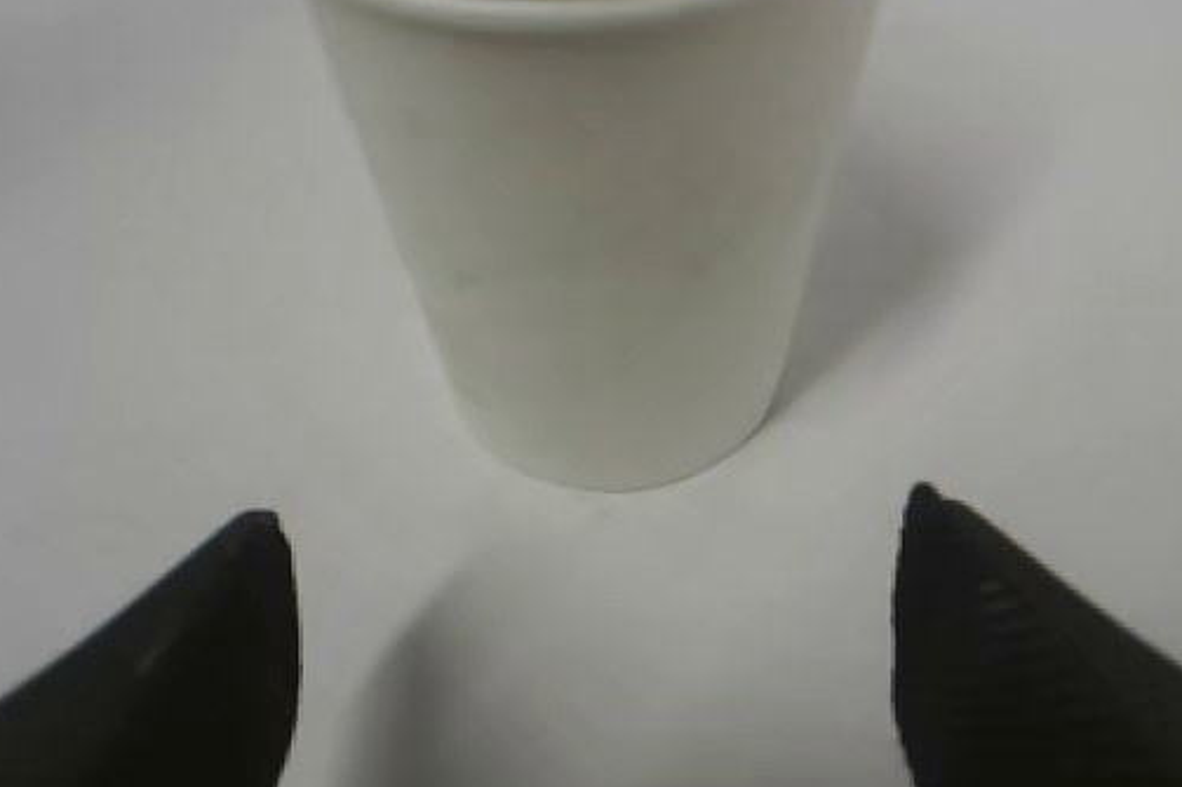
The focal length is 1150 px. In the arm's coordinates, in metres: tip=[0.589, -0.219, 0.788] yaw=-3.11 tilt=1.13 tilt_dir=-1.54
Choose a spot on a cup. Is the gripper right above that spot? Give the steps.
Cup: pixel (609, 266)
Spot straight below the gripper: (597, 692)
Error right in the picture ≈ 0.002 m
Error up in the picture ≈ 0.029 m
Picture right, in the arm's axes = (cos(yaw), sin(yaw)) = (cos(-3.11), sin(-3.11)) = (-1.000, -0.032)
Picture up, in the arm's axes = (-sin(yaw), cos(yaw)) = (0.032, -1.000)
Move = error right × picture right + error up × picture up = 0.002 × (-1.000, -0.032) + 0.029 × (0.032, -1.000) = (-0.001, -0.029) m
New position = tip + move = (0.589, -0.219) + (-0.001, -0.029) = (0.588, -0.248) m
Length of the move = √((-0.001)² + (-0.029)²) = 0.029 m
Lined up (within 0.02 m)? 0.029 ≥ 0.02, so no
